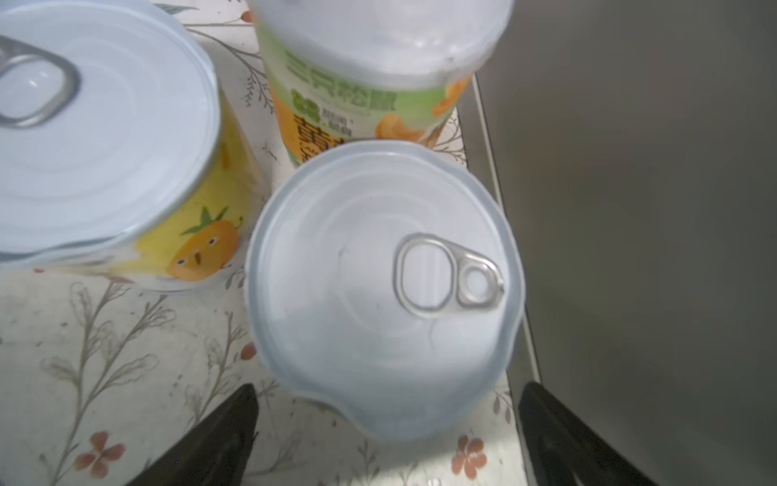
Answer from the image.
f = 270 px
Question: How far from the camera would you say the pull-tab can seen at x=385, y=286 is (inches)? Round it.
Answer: 3 inches

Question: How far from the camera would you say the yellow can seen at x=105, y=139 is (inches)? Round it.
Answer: 3 inches

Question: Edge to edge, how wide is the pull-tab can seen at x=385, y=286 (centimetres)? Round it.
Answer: 8 centimetres

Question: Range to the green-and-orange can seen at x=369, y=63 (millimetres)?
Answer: 64 millimetres

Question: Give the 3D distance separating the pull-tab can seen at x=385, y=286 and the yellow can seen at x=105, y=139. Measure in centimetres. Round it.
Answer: 8 centimetres

